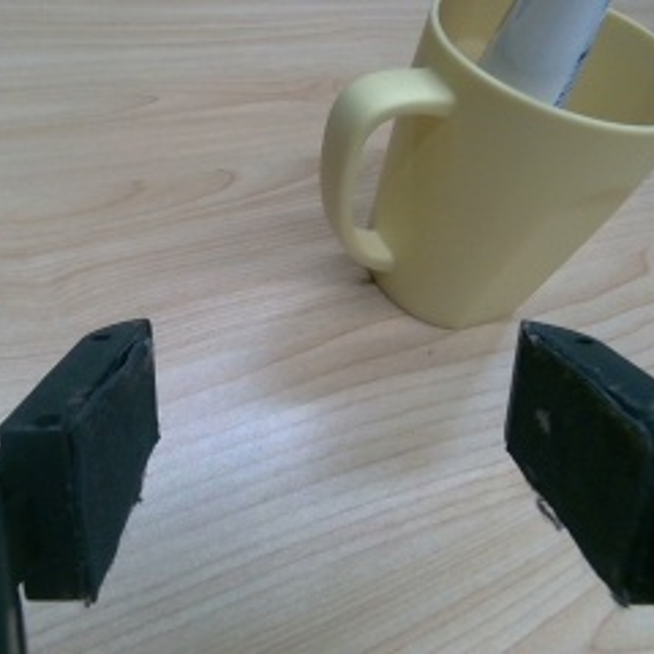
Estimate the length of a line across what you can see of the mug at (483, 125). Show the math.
Physical span ≈ 8.1 cm
Endpoints: (416, 58), (591, 233)
Span in pixels = √((591 − 416)² + (233 − 58)²) = 247 px
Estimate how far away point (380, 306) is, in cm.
23.9
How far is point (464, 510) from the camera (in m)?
0.192
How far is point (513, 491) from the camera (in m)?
0.199
